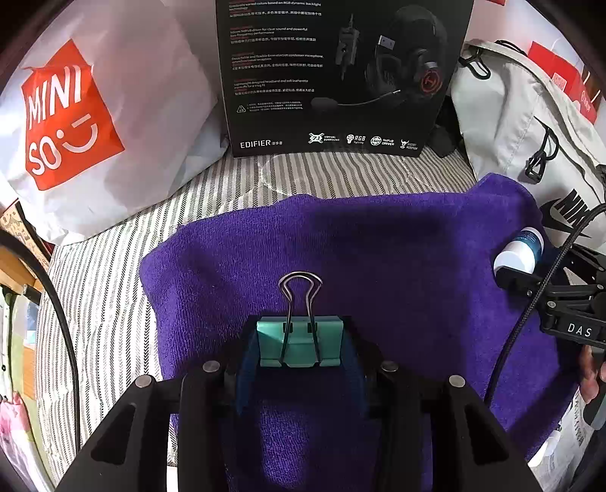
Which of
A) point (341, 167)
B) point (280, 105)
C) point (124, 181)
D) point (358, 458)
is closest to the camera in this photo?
point (358, 458)

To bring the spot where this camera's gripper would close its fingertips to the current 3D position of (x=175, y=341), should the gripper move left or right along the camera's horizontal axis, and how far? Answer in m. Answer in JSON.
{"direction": "left", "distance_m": 0.056}

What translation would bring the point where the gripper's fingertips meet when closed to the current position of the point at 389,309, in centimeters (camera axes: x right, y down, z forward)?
(5.5, -0.7, 0.3)

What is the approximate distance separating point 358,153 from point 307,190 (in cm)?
8.3

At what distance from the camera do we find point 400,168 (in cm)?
21.3

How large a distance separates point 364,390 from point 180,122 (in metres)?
0.191

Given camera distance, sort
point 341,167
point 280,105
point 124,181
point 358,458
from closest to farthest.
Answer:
point 358,458 < point 124,181 < point 280,105 < point 341,167

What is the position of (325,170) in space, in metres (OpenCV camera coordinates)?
(0.023, -0.085, 0.201)

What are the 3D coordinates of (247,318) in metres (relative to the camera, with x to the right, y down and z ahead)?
(-0.026, 0.028, 0.111)

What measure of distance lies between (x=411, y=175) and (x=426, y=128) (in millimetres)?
59

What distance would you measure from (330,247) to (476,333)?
0.123 m

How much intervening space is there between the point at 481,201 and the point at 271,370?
20.5 centimetres

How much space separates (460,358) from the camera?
0.117 meters

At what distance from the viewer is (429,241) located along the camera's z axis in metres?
0.154

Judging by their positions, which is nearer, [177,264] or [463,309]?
[177,264]

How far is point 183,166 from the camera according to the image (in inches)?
6.48

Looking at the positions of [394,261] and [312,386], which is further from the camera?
[394,261]

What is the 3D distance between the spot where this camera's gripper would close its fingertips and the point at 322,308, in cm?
1.6

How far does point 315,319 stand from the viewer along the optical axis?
111mm

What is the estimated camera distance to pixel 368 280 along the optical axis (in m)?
0.141

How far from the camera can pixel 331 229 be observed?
0.134 m

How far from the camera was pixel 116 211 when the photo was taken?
14.2cm

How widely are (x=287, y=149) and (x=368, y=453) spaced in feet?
0.808

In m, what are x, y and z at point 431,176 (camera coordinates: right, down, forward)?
(0.144, -0.094, 0.212)

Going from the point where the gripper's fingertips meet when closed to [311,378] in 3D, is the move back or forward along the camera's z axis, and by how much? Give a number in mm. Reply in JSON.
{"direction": "back", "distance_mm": 18}

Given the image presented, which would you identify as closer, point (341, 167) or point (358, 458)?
point (358, 458)

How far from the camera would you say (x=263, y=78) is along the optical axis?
0.137 meters
